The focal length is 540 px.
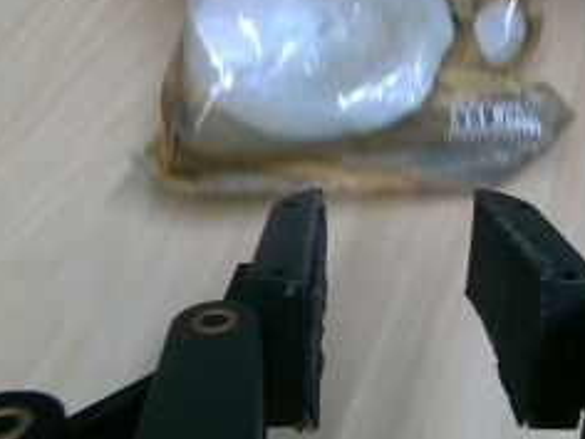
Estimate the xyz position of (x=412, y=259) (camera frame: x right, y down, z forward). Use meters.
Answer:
(0.038, 0.012, 0.167)

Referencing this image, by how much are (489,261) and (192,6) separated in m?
0.13

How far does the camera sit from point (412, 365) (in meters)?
0.15

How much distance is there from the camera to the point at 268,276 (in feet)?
0.24

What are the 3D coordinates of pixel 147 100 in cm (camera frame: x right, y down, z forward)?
(-5.1, -4.3, 19.7)

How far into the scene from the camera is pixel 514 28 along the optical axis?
18.7cm

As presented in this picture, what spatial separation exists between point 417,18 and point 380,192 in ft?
0.20

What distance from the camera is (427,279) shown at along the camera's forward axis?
0.16 meters

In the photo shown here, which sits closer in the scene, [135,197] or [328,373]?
[328,373]

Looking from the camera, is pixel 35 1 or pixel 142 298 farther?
pixel 35 1

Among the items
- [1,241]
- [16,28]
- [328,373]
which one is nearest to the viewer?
[328,373]

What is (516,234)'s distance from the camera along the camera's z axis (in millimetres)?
81

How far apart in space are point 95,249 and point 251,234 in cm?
4.7

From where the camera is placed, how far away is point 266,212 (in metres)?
0.18

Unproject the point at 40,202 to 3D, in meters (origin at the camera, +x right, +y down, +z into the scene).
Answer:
(-0.079, -0.006, 0.178)

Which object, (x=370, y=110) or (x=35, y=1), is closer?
(x=370, y=110)

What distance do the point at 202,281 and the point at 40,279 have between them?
0.153ft

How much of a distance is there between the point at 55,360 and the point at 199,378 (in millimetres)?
110

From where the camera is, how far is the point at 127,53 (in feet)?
0.68

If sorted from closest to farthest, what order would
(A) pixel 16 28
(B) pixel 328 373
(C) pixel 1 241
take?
(B) pixel 328 373, (C) pixel 1 241, (A) pixel 16 28

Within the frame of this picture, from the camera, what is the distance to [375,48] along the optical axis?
171 millimetres

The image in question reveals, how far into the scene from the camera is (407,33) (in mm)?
175

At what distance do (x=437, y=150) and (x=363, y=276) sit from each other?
0.154ft
